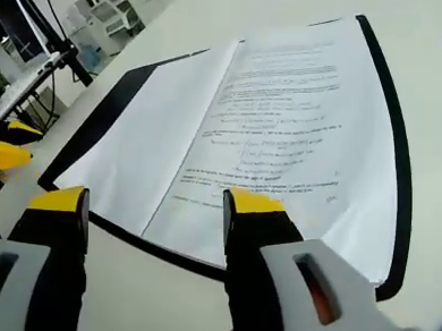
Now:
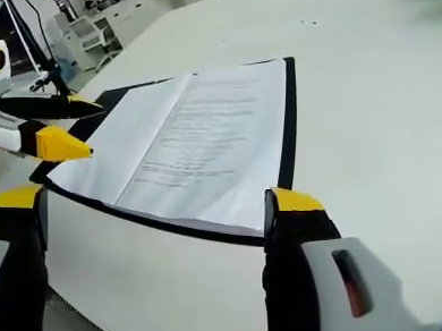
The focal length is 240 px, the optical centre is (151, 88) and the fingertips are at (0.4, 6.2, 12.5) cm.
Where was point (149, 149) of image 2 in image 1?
[190, 147]
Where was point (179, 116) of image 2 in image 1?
[230, 96]
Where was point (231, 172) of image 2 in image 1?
[331, 186]
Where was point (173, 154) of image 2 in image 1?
[230, 155]
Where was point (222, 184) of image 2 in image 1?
[320, 208]
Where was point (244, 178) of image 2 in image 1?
[354, 196]
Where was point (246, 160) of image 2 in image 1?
[349, 164]
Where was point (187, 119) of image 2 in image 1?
[243, 100]
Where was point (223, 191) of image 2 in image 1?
[327, 220]
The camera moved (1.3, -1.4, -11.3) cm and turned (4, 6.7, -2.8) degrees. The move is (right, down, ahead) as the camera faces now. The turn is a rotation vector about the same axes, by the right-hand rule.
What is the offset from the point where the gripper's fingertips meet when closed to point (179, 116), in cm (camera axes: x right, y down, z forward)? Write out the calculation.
Match in image 1: (230, 96)
Lens distortion: too large to triangulate
Depth by eye ~ 37.8 cm
Right of the camera = (x - centre x) * depth / focal length = (179 - 151) * 37.8 / 240 = 4.4 cm
Down from the camera = (y - centre y) * depth / focal length = (116 - 88) * 37.8 / 240 = 4.4 cm
Offset = (right, down, depth) - fingertips = (4.4, 4.4, 37.8) - (0.4, 6.2, 12.5) = (4.0, -1.8, 25.3) cm
Would the fingertips close on that exact spot? no
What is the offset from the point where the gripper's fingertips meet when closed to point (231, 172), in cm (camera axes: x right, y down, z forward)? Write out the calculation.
Match in image 1: (331, 186)
Lens distortion: too large to triangulate
Depth by eye ~ 23.6 cm
Right of the camera ~ 8.6 cm
Down from the camera ~ 9.0 cm
Offset = (right, down, depth) - fingertips = (8.6, 9.0, 23.6) - (0.4, 6.2, 12.5) = (8.2, 2.8, 11.1) cm
Would the fingertips close on that exact spot? no
